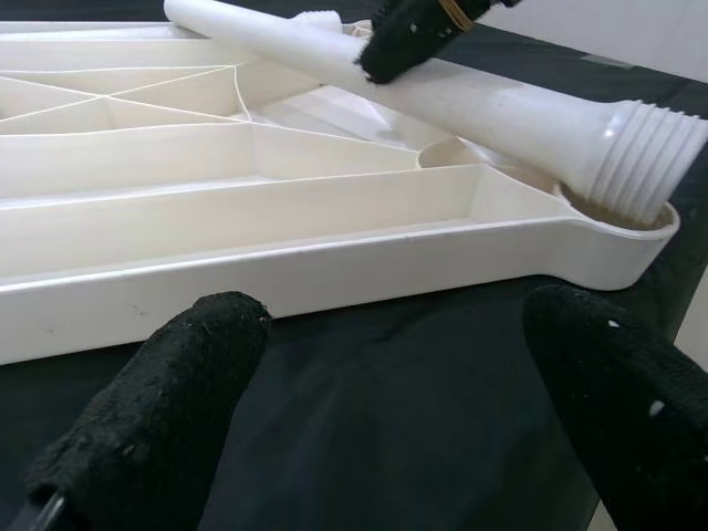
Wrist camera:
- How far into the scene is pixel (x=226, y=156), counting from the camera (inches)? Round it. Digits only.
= 11
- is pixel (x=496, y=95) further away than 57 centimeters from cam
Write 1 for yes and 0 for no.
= 0
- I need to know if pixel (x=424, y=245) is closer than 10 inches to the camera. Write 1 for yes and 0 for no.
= 1
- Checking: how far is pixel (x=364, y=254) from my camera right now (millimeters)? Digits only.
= 188
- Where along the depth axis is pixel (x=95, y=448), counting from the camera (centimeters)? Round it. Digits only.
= 5
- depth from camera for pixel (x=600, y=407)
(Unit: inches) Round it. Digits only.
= 3
